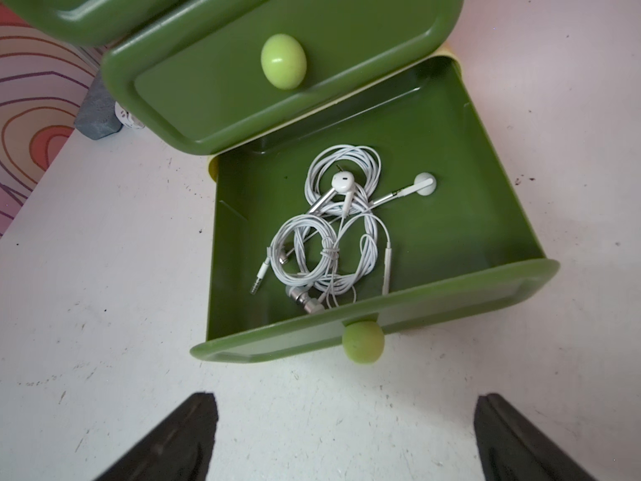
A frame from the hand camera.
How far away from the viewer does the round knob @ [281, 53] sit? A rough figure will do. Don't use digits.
Fifteen centimetres

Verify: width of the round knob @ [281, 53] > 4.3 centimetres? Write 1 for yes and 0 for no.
0

